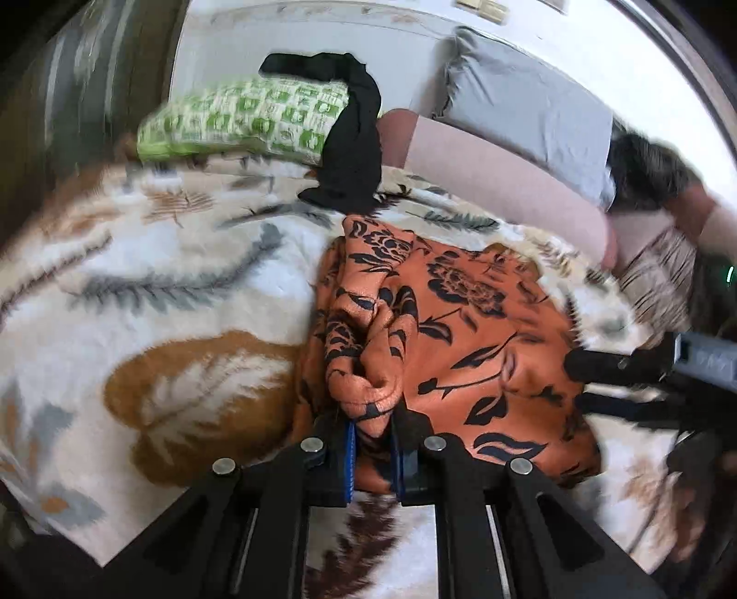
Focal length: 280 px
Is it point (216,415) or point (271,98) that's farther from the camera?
Point (271,98)
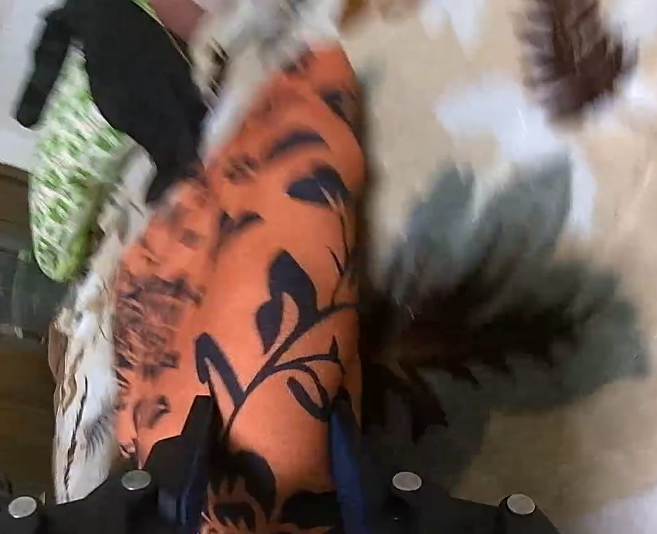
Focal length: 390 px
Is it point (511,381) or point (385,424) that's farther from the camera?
Point (385,424)
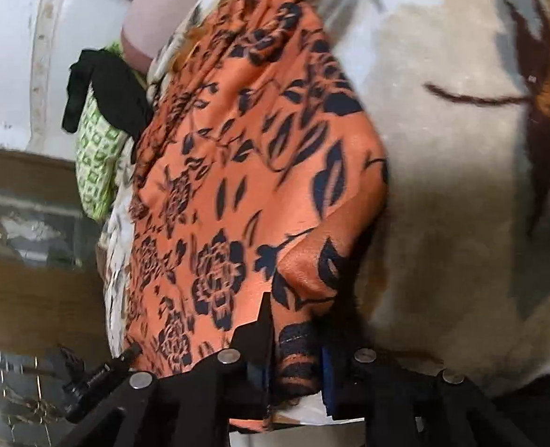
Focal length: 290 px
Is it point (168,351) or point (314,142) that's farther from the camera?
Point (168,351)
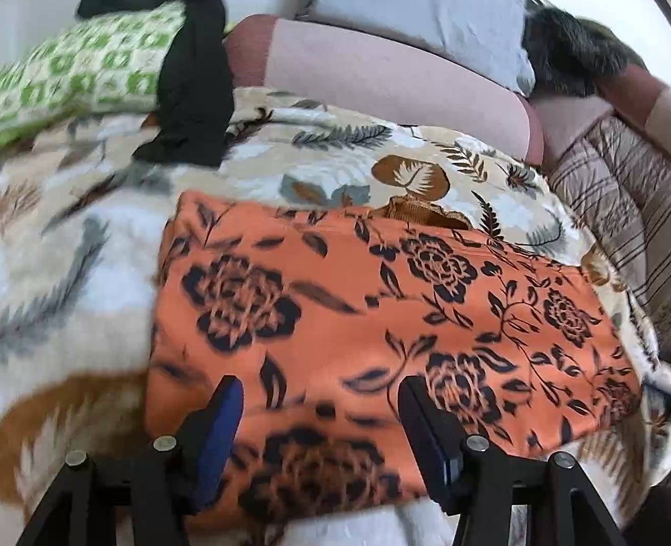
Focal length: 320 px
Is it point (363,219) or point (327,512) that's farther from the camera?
Point (363,219)
